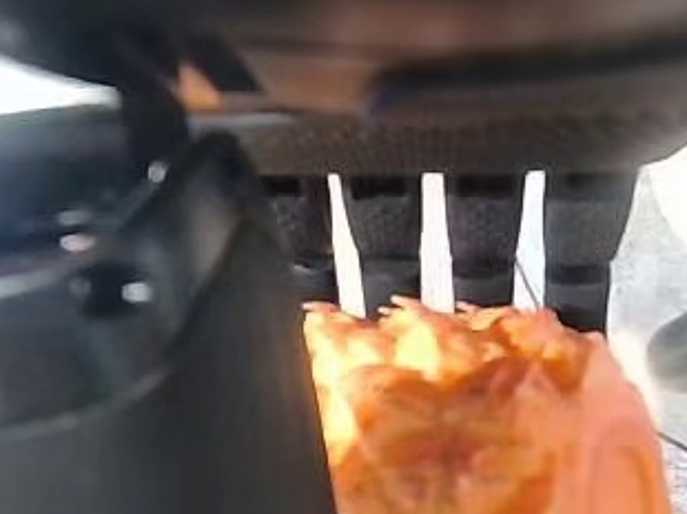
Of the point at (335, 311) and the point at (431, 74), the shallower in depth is the point at (431, 74).
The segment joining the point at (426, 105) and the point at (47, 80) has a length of 3.0 cm.
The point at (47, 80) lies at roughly 5.6 cm from the camera.
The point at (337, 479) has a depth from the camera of 9.9 cm.
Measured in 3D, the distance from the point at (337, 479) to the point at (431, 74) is 6.4 cm.
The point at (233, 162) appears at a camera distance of 6.0 cm.
